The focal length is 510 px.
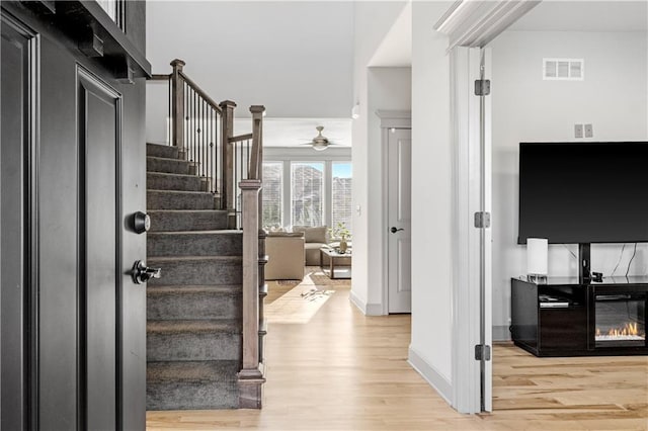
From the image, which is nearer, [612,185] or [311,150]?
[612,185]

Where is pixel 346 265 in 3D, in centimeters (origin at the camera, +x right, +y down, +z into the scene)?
(40, 87, 895)

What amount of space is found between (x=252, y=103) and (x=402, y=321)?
4.00 m

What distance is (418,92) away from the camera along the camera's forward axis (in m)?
3.84

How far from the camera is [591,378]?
3.57m

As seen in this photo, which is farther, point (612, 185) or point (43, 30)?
point (612, 185)

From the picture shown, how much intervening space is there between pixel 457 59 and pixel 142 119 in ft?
6.59

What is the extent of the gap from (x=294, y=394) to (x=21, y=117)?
105 inches

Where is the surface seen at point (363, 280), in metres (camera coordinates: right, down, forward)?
(0.46, 0.76, 5.95)

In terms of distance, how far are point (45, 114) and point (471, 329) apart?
2.56 meters

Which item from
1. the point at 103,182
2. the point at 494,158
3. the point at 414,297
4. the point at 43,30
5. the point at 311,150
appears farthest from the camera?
the point at 311,150

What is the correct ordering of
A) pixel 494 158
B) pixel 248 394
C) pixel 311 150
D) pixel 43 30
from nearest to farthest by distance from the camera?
pixel 43 30 < pixel 248 394 < pixel 494 158 < pixel 311 150

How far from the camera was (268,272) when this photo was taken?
8.53m

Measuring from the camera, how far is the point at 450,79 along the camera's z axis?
121 inches

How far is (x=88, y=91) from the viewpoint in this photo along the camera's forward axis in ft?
3.90

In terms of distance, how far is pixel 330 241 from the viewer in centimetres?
1171

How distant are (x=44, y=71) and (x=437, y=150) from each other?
8.86ft

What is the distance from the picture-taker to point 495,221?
4668 mm

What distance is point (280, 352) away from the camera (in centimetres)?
418

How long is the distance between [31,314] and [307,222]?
11406 mm

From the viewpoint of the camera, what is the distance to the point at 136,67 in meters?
1.40

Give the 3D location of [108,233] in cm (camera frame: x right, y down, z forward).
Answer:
(-56, 5, 134)

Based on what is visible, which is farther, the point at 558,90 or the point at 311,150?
the point at 311,150
